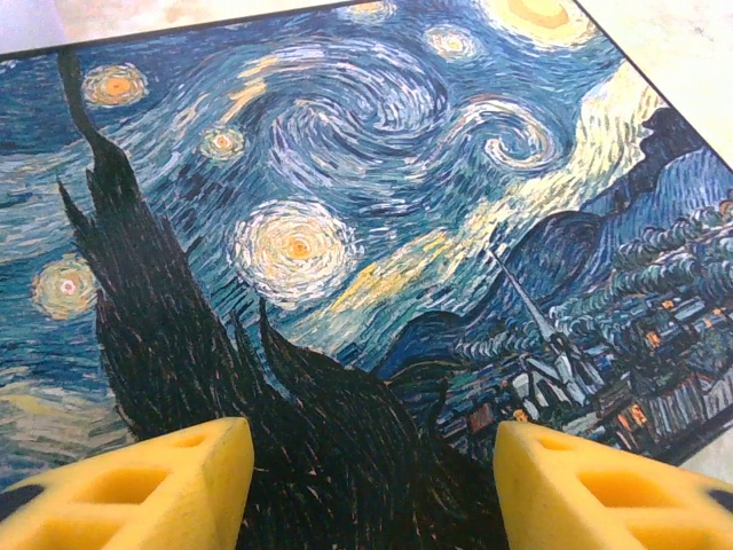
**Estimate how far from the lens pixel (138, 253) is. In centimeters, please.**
Pixel (138, 253) has a depth from the camera of 11.5 centimeters.

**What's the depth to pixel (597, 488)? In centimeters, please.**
The estimated depth of pixel (597, 488) from the camera is 7.1 centimeters.

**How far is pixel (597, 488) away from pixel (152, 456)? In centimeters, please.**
The estimated distance from pixel (152, 456) to pixel (597, 488) is 7.2 centimeters.

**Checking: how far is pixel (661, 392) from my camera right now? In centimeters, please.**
The camera is separated from pixel (661, 392) by 11.6 centimeters.

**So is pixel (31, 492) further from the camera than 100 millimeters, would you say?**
No.

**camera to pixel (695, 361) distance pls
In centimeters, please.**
From the lens, pixel (695, 361) is about 12.2 centimeters away.

